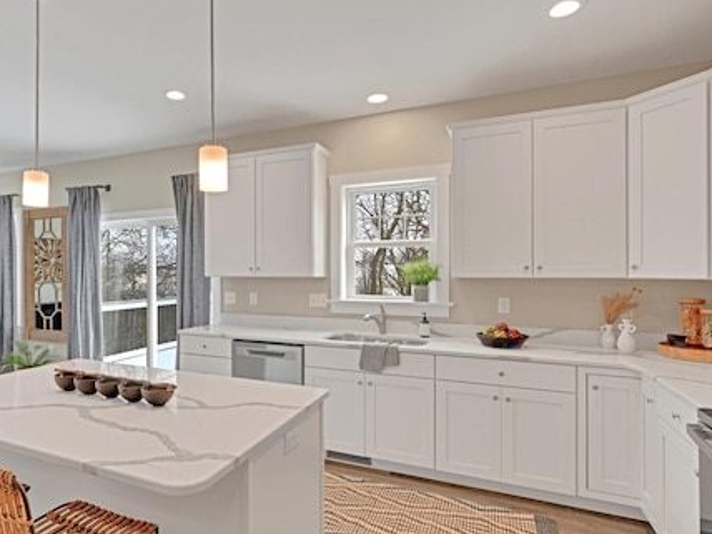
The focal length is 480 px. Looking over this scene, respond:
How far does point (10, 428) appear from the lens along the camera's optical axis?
145 cm

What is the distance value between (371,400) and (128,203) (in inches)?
135

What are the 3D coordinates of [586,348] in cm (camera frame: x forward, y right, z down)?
(342, 148, 54)

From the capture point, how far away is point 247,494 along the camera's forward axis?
4.70ft

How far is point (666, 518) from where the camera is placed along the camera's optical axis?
2563mm

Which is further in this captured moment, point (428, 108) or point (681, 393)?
point (428, 108)

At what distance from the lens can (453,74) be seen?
333cm

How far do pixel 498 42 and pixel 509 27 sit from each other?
162 millimetres

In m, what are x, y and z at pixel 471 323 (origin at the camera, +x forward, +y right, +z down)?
(3.80, 0.84, 0.43)

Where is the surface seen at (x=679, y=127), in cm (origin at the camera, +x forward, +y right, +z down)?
(297, 177, -78)

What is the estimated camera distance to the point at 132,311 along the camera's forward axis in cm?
507

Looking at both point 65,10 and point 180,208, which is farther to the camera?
point 180,208

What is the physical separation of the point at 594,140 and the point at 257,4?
7.28 ft

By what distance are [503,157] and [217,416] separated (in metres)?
2.63

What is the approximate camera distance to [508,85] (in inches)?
141

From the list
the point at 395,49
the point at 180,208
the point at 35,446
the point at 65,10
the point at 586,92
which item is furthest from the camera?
the point at 180,208

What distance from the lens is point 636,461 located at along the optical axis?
9.44 ft

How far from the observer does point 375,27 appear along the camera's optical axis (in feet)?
8.68

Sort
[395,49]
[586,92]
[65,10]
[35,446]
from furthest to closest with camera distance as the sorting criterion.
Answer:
[586,92] > [395,49] > [65,10] > [35,446]

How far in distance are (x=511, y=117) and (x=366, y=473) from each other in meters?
2.63

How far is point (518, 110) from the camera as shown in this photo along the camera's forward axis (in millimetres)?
3669

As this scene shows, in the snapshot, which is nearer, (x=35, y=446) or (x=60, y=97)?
(x=35, y=446)

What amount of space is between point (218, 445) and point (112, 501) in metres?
0.61
